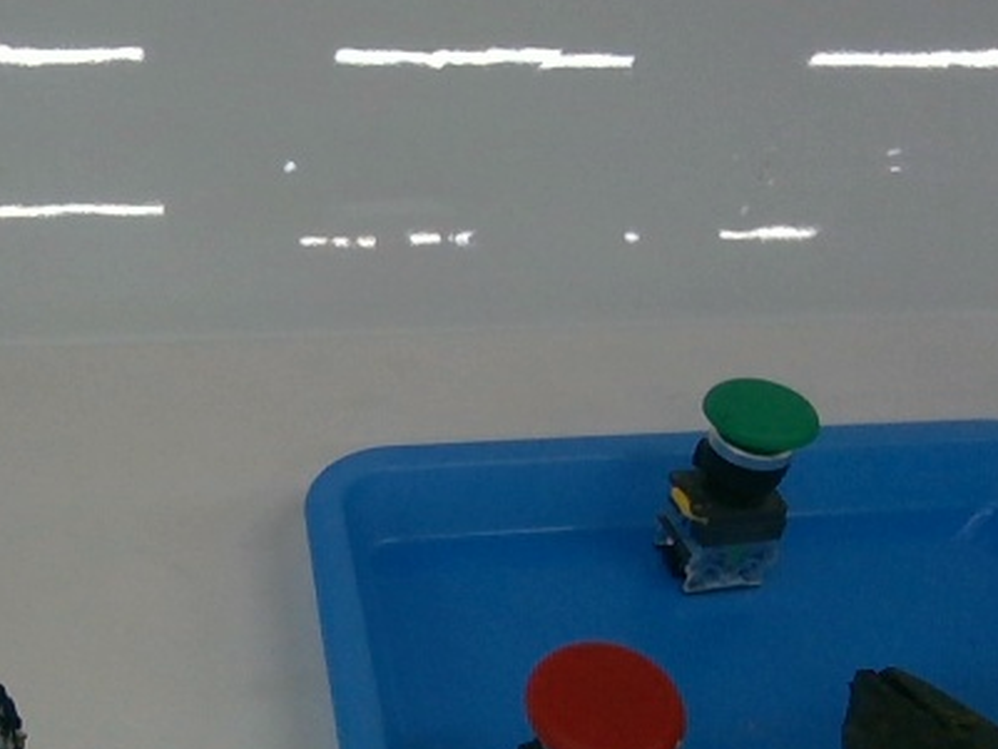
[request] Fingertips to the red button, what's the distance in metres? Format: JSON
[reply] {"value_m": 0.149}
